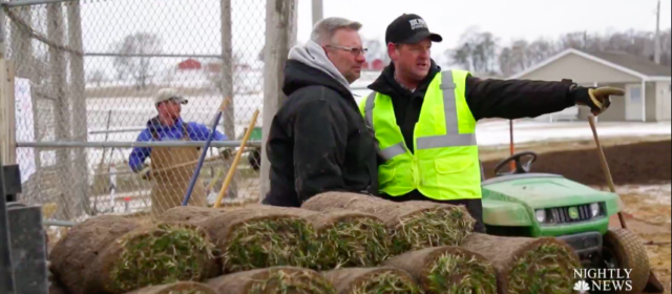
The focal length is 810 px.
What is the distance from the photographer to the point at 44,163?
7723 millimetres

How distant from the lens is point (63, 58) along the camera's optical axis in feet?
25.8

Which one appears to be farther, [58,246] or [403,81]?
[403,81]

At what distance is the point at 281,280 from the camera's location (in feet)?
8.41

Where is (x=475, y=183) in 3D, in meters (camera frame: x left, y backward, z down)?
(-0.73, -4.27, 0.19)

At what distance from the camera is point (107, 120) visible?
815 cm

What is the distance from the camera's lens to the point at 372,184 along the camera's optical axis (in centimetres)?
420

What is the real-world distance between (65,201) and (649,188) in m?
13.1

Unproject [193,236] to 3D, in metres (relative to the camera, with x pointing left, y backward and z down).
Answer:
(0.47, -2.68, 0.30)

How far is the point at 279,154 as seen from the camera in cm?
421

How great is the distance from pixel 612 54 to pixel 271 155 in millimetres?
47428

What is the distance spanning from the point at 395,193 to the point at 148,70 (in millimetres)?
3961

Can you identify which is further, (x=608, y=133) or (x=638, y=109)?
(x=638, y=109)

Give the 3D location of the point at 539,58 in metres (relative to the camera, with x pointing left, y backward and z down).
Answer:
(-16.02, -64.00, -7.00)

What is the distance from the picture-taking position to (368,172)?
4176 mm

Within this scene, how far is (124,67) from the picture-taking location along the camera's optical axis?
779 cm

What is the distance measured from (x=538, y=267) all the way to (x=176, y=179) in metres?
5.95

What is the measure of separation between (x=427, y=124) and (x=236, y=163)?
2207mm

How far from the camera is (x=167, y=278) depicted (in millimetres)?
2602

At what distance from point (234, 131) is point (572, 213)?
13.4ft

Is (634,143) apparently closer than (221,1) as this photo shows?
No

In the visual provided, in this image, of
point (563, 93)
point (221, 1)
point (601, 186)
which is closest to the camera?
point (563, 93)

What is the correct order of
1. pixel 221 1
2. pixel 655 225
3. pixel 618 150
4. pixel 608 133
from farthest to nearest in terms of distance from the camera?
pixel 608 133 > pixel 618 150 > pixel 655 225 > pixel 221 1
